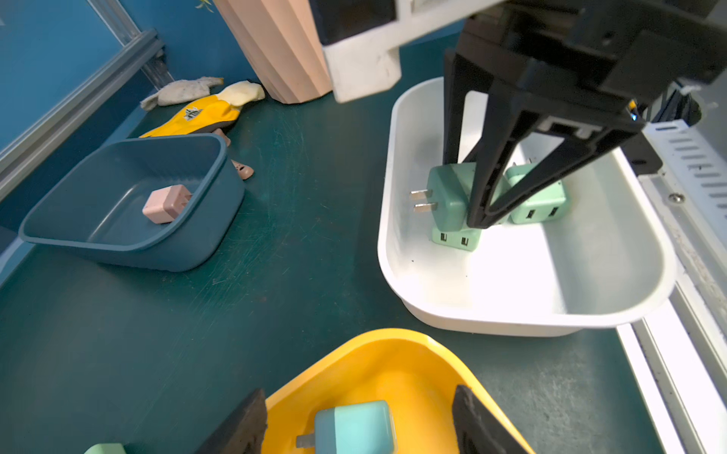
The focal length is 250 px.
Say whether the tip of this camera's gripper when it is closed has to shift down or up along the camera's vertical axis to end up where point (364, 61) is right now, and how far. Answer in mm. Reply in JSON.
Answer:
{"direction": "up", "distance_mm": 117}

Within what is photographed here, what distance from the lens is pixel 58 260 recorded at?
334 mm

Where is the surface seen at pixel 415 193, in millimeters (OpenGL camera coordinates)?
(41, 33, -189)

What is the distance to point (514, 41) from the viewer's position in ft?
0.34

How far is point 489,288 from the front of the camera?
0.20 meters

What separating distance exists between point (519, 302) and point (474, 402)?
0.14 meters

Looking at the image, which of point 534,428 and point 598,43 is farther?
point 534,428

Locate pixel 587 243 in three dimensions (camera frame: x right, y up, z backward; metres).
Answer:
(0.166, -0.001, -0.184)

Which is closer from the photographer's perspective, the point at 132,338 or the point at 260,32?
the point at 132,338

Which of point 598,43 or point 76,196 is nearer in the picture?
point 598,43

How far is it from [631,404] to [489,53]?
0.21m

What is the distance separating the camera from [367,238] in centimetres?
25.4

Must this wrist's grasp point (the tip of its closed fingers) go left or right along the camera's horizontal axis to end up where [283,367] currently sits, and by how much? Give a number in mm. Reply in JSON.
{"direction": "left", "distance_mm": 62}

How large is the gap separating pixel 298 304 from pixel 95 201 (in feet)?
1.10

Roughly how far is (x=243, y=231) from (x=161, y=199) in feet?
0.38

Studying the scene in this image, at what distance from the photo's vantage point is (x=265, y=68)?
0.37 m

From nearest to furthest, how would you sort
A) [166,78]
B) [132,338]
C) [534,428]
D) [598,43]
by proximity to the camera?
[598,43] < [534,428] < [132,338] < [166,78]

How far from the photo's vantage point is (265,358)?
214 millimetres

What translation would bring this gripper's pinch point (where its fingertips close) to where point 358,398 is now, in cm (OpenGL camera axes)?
(-0.1, -4.6, -7.3)

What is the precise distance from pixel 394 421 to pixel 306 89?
1.346 ft

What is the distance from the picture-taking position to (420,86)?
0.846 ft

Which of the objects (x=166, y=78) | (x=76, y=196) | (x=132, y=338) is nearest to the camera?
(x=132, y=338)

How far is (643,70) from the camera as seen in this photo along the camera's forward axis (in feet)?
0.28

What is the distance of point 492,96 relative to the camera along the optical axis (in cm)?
10.9

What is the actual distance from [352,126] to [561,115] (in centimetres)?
28.7

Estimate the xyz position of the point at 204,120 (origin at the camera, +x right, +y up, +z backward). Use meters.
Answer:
(-0.235, 0.173, -0.386)

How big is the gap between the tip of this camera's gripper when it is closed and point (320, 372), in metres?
0.04
